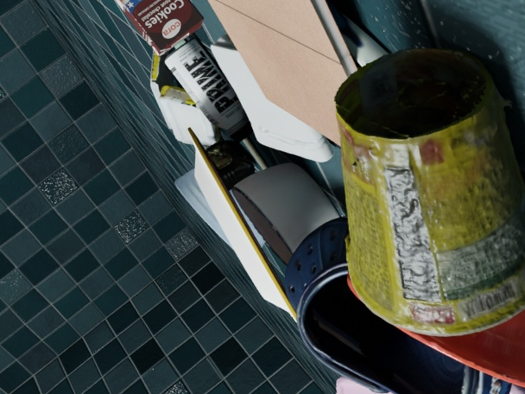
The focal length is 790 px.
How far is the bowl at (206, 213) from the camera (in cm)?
106.5
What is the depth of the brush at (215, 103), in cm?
91.1
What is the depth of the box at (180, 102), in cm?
102.0
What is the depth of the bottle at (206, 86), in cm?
82.1
